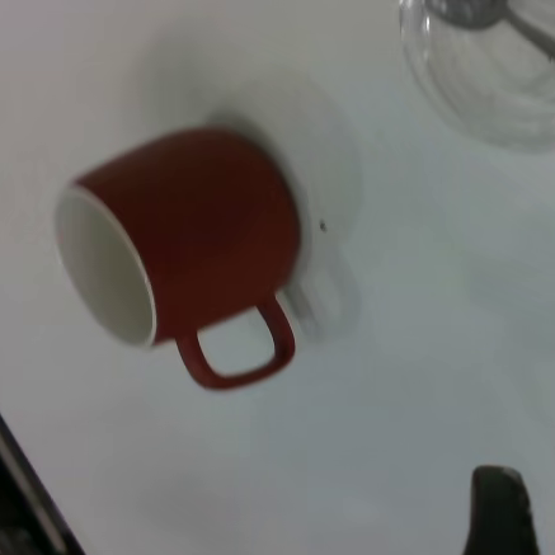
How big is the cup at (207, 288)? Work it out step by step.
True size ≈ 12.2 cm
Opposite edges: (137, 148), (253, 381)
Size in the image = √((253 − 137)² + (381 − 148)²) = 260 px
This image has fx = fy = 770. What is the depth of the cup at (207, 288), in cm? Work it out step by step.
Distance from the camera = focal length × true size ÷ size in the image = 770 × 12.2 ÷ 260 = 36.1 cm
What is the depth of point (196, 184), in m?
0.344
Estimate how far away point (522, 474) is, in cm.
35.5
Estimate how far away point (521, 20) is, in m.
0.264
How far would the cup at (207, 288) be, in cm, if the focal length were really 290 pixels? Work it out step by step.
Distance from the camera = focal length × true size ÷ size in the image = 290 × 12.2 ÷ 260 = 13.6 cm
